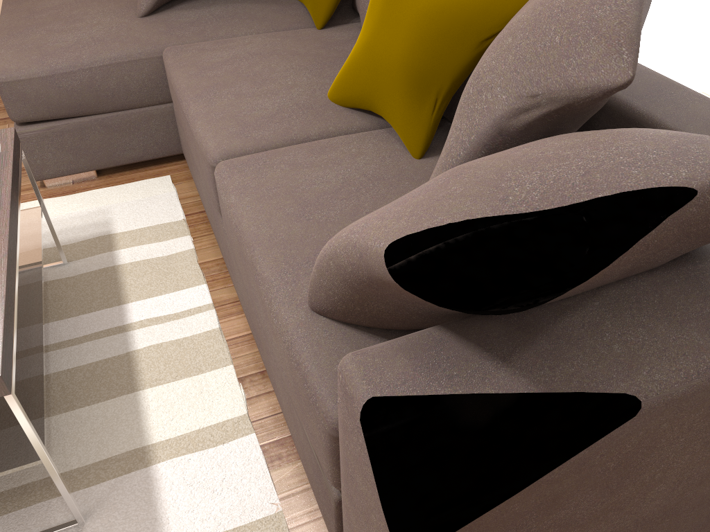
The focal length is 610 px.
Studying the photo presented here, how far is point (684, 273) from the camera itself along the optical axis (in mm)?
1063

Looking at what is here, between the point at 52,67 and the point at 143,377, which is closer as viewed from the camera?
the point at 143,377

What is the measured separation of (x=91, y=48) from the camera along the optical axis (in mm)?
2495

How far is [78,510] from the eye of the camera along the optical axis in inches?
58.1

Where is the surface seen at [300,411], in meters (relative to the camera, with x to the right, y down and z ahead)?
(-0.12, 0.31, 1.31)

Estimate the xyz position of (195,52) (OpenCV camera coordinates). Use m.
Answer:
(-0.64, -0.85, 2.45)

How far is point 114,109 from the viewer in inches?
103

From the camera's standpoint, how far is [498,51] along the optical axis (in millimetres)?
1328

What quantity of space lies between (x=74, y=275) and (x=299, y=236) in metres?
1.17

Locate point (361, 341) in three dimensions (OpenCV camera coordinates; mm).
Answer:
(13, 150, 1227)

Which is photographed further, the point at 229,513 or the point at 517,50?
the point at 229,513

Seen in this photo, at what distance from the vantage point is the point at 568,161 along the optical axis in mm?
956

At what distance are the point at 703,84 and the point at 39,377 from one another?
2.09m

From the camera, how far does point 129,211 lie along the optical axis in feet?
8.43

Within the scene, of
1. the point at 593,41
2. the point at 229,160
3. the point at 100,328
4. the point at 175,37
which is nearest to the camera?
the point at 593,41

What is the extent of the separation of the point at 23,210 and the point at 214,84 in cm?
79

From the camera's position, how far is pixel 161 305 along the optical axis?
83.5 inches

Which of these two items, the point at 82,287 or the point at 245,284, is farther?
the point at 82,287

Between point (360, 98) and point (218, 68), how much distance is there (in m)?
0.66

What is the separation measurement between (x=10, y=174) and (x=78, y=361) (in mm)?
596

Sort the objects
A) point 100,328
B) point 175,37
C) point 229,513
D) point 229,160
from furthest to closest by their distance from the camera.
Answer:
point 175,37, point 100,328, point 229,160, point 229,513

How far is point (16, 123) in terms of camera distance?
255cm

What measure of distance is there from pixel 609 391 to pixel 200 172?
5.36 feet
